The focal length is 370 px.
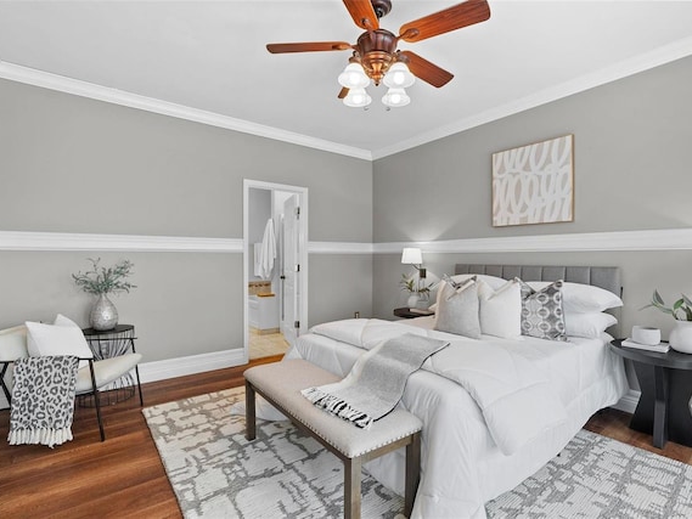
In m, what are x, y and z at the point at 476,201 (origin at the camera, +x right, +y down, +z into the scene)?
(1.42, -0.63, 3.97)

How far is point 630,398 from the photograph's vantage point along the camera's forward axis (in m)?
2.84

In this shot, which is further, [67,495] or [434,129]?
[434,129]

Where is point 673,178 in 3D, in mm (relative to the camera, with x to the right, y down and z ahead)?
(2383, -592, 2606)

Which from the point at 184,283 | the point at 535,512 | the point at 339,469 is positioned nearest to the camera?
the point at 535,512

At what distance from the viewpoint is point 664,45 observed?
2.56m

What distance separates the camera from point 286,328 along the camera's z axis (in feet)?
17.4

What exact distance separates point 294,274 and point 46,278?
247 cm

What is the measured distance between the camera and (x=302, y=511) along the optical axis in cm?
181

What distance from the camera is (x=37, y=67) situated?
312 cm

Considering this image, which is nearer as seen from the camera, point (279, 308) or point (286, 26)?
point (286, 26)

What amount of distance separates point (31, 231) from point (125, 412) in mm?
1709

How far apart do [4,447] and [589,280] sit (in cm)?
436

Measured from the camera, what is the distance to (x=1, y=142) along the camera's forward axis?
3.10 m

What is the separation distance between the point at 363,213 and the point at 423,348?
11.4ft

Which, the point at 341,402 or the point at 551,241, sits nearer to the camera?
the point at 341,402

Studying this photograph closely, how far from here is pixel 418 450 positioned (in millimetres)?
1732

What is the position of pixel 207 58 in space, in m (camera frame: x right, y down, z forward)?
(-1.06, -1.55, 2.91)

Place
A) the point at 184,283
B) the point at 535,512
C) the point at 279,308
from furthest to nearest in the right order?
the point at 279,308 > the point at 184,283 > the point at 535,512

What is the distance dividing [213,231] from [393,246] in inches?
90.5

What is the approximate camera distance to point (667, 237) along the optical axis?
2.62 metres

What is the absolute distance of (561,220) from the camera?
3.23 meters

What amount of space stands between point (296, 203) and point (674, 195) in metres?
3.80
